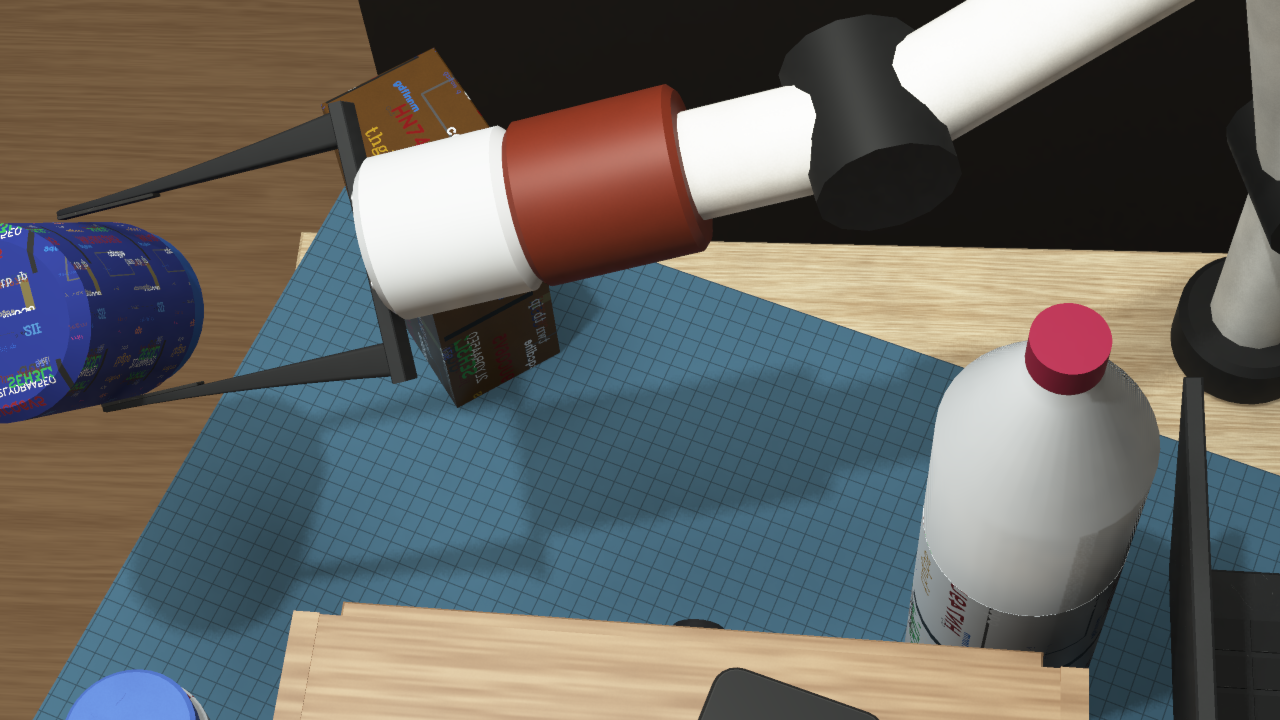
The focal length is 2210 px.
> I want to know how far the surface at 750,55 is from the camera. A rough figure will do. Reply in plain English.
I'd estimate 143 cm.
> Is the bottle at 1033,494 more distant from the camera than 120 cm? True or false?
false
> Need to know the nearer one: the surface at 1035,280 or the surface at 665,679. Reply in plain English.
the surface at 665,679
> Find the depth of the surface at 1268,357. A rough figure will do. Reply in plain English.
111 cm from the camera.
